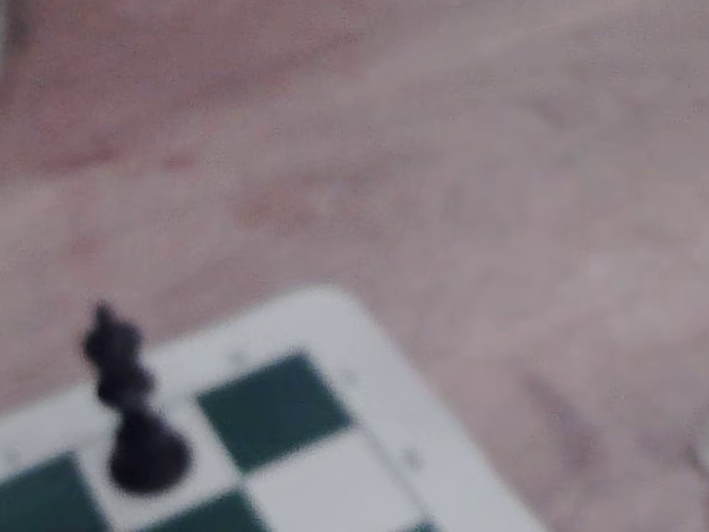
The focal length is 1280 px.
Prompt: what's the real distance the chessboard at <311, 316> to the spot at pixel <109, 516>
Round it. Tell me briefly.
Response: Somewhere around 0.09 m.

Prompt: What's the camera's distance to the spot at pixel <45, 498>? Round it. Tell me briefly.
Response: Roughly 0.32 m.

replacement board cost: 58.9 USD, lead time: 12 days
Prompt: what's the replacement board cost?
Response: 58.9 USD

Prompt: From the camera, how far is the spot at pixel <534, 248>? Round it. Tell me briefly.
Response: The camera is 0.39 m from the spot at pixel <534, 248>.

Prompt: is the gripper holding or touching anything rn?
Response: No gripper fingers are clearly visible, and nothing in view looks held.

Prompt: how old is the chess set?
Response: Can't tell its age from a photo.

Prompt: Check which of the spot at pixel <65, 94> and the chessboard at <311, 316> is farther from the camera. Tell me briefly.
Response: The spot at pixel <65, 94> is farther.

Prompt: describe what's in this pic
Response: A blurry view of the corner of a green and white board with a dark chess piece standing on it, on a pinkish-brown surface.

